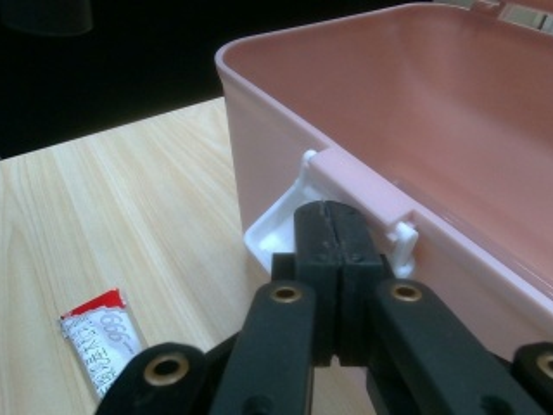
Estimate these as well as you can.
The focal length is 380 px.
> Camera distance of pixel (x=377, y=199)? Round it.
about 9 centimetres
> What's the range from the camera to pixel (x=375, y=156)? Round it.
about 28 centimetres
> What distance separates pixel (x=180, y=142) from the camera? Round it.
about 34 centimetres
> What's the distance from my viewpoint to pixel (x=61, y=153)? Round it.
about 33 centimetres
